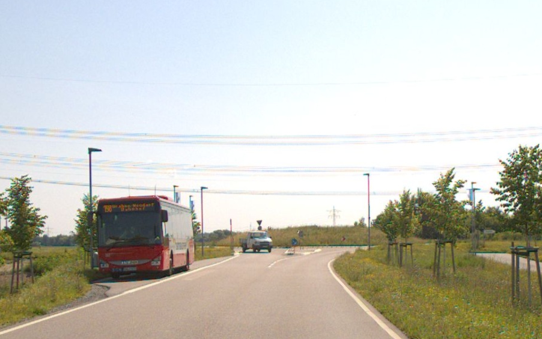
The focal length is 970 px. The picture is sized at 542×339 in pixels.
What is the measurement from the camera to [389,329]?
53.6ft

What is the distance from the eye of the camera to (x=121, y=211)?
37.3 m

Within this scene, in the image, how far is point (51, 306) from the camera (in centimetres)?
2156

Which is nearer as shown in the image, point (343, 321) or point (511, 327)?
point (511, 327)

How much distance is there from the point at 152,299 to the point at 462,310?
28.9 ft

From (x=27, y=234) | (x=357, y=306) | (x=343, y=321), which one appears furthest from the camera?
(x=27, y=234)

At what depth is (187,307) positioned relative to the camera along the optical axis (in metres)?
20.9

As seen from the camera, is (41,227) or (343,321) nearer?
(343,321)

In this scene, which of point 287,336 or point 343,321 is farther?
point 343,321

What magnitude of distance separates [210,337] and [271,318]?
12.2ft

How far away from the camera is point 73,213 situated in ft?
170

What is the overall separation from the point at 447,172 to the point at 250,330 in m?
23.1

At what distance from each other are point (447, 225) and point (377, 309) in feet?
55.5

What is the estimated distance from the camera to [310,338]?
14.8 m

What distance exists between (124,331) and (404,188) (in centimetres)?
3692

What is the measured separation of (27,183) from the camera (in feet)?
125

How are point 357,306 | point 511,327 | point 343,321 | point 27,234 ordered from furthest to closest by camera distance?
point 27,234 > point 357,306 > point 343,321 > point 511,327

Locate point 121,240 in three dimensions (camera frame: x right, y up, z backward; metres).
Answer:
(-5.65, -2.58, -36.87)

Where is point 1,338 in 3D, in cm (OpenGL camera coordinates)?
(-405, -243, -1467)

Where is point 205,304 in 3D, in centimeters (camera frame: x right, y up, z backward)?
(-147, -291, -2187)

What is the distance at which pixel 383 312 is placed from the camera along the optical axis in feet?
65.8

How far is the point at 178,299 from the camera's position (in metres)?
24.2

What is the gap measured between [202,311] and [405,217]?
3182 centimetres
